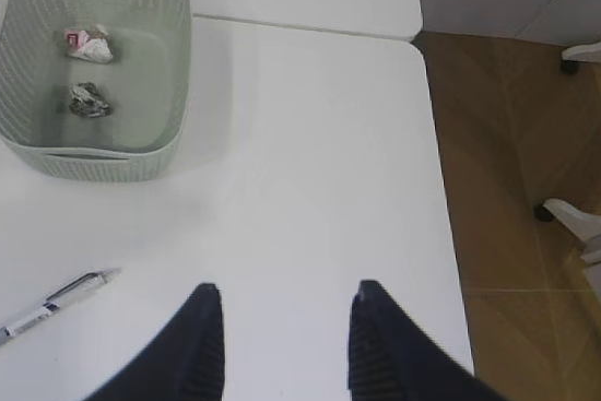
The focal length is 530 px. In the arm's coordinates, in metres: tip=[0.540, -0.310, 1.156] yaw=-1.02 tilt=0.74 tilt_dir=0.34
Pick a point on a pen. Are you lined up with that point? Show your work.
Pen: at (74, 292)
Where the gripper would land if lowered vertically: (196, 337)
Gap right in the picture ≈ -0.104 m
Gap up in the picture ≈ 0.038 m
Picture right, in the arm's axes = (cos(yaw), sin(yaw)) = (cos(-1.02), sin(-1.02)) = (0.523, -0.852)
Picture up, in the arm's axes = (-sin(yaw), cos(yaw)) = (0.852, 0.523)
Move = gap right × picture right + gap up × picture up = -0.104 × (0.523, -0.852) + 0.038 × (0.852, 0.523) = (-0.022, 0.108) m
Target = tip + move = (0.540, -0.310) + (-0.022, 0.108) = (0.518, -0.202) m
Distance to move = √((-0.022)² + 0.108²) = 0.110 m
Lined up (within 0.02 m)? 0.110 ≥ 0.02, so no
